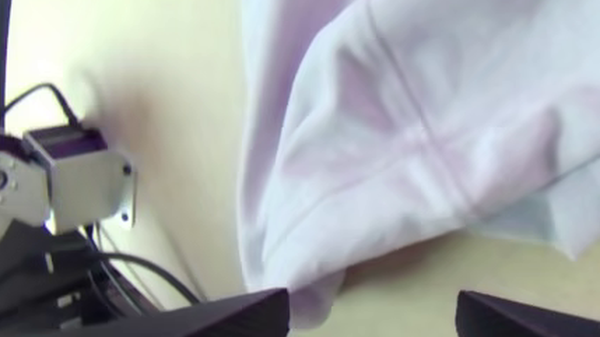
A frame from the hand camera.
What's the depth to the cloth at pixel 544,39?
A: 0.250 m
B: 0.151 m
B
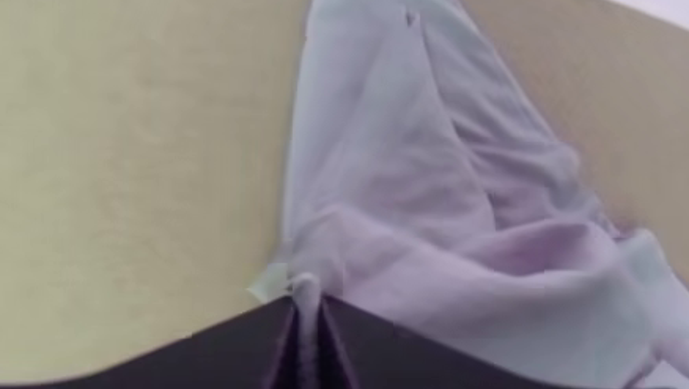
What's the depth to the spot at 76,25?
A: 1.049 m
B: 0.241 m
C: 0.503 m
B
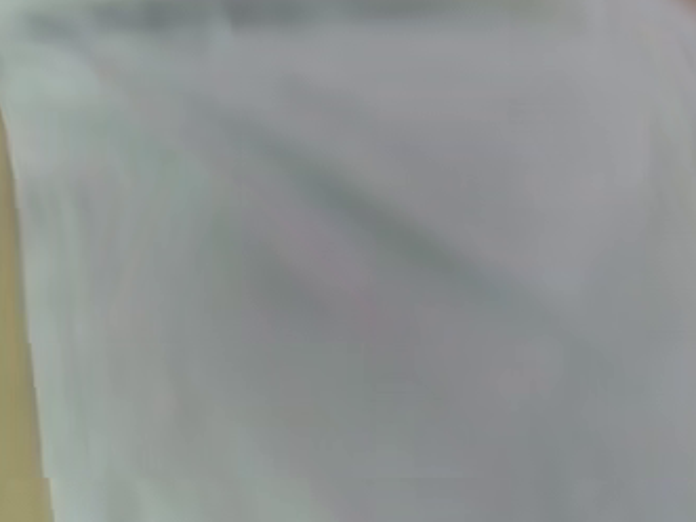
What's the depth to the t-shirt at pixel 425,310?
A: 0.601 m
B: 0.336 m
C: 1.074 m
B
